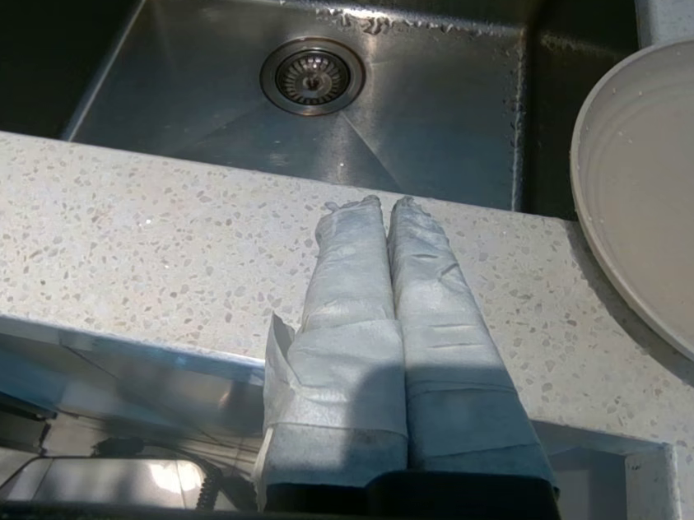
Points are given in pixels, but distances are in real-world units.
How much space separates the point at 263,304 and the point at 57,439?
91.4 centimetres

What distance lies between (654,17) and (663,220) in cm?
15.2

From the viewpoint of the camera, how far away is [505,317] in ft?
0.774

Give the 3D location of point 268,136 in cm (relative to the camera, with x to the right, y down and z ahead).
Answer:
(-8.5, -13.2, 56.2)

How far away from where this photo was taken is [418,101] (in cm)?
57.7

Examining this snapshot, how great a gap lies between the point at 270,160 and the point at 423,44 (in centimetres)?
23.0

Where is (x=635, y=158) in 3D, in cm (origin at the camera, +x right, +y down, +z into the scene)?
(13.8, -4.9, 25.8)

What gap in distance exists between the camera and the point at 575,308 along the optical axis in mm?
238

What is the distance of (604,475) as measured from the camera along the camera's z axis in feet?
0.810

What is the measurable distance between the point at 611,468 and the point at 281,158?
413 millimetres

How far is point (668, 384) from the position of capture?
22.3 cm

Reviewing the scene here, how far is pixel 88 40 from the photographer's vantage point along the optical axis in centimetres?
55.9

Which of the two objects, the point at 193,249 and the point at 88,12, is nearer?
the point at 193,249

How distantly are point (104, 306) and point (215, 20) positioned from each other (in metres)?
0.499

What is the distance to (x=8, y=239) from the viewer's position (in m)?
0.251

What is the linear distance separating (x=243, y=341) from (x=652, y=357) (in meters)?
0.174

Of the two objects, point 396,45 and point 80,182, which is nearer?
point 80,182

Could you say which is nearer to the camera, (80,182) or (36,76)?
(80,182)

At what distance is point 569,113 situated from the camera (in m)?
0.433

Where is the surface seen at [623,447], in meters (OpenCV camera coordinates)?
(0.114, 0.078, 0.224)

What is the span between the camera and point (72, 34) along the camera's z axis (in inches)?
21.06
